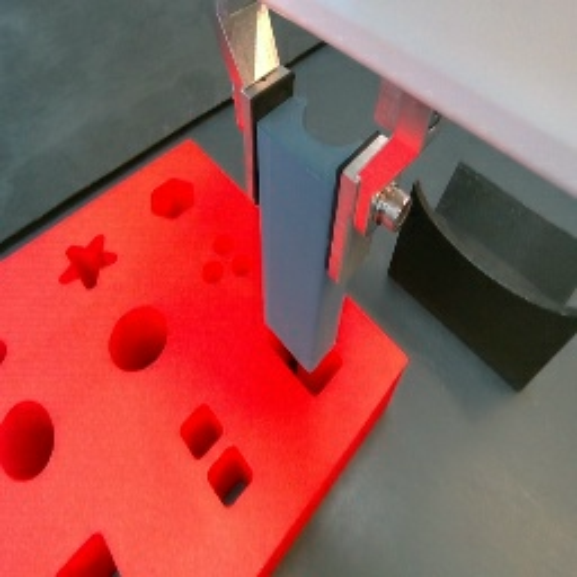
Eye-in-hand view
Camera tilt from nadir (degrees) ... 38
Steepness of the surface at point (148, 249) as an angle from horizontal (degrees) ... 1
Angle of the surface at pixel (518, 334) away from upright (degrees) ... 1
